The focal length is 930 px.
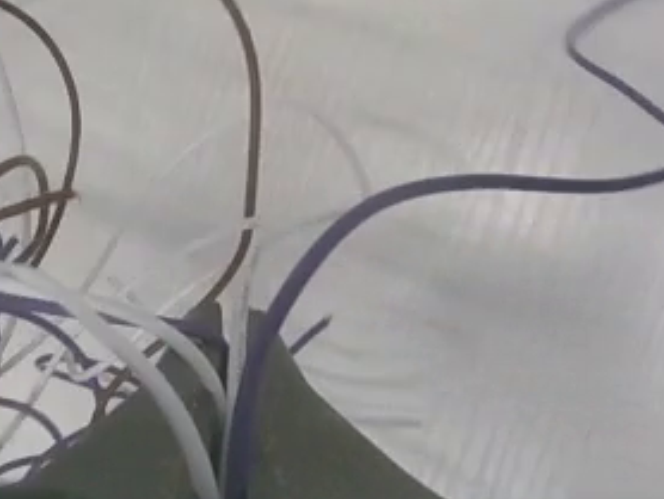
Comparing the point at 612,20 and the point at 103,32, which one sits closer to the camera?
the point at 612,20

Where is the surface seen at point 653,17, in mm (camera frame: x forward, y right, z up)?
(255, 84, 61)

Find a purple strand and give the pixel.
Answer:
(247, 392)

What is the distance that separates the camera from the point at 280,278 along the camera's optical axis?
11.16 inches

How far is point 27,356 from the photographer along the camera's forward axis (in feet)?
1.007

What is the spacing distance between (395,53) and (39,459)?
0.570 ft

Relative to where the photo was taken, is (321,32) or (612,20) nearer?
(612,20)

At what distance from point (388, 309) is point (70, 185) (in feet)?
0.368

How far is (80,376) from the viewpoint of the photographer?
0.300m

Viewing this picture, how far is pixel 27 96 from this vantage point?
1.008 ft

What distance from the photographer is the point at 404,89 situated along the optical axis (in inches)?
10.73

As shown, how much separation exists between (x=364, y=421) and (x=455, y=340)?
36 mm

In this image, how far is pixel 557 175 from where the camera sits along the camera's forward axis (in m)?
0.262

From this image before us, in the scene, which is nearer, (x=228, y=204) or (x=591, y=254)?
(x=591, y=254)

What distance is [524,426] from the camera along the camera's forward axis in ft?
0.867

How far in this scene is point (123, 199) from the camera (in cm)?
29.7

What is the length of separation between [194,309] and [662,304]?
0.436 ft

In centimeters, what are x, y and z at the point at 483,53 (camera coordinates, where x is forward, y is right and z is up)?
(26.7, 4.2, 5.5)
